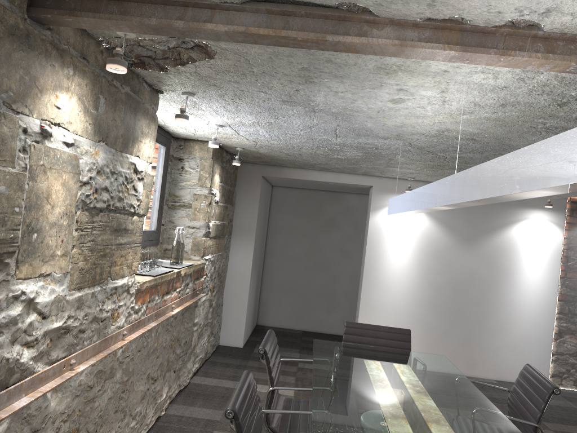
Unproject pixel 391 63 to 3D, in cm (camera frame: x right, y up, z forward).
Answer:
(40, 59, 194)

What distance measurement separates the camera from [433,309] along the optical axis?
569cm

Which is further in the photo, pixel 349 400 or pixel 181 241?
pixel 181 241

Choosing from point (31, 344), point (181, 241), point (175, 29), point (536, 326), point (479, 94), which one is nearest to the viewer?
point (175, 29)

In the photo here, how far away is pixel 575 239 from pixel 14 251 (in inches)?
215

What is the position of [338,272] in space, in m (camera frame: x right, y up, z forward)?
(0.72, -0.79, 7.12)

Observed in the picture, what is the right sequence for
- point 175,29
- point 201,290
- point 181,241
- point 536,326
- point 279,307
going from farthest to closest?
point 279,307
point 536,326
point 201,290
point 181,241
point 175,29

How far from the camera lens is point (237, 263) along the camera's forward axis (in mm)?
5827

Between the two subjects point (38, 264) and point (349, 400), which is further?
point (349, 400)

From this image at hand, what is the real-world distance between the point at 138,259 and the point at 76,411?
867 millimetres

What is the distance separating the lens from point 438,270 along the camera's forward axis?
570 centimetres

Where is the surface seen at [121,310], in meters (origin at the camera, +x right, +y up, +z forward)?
(-0.87, -0.49, 2.62)

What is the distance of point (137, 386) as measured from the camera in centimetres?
305

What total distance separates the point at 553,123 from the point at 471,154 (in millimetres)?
1117

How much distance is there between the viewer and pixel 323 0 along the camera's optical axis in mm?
1463

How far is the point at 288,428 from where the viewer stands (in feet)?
8.58

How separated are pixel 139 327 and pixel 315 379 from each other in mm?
1051

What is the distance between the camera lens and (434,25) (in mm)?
1534

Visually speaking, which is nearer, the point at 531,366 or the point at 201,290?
the point at 531,366

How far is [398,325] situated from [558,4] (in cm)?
476

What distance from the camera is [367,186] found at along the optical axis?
232 inches

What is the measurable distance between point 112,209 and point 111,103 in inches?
19.3

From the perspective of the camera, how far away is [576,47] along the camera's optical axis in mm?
1526
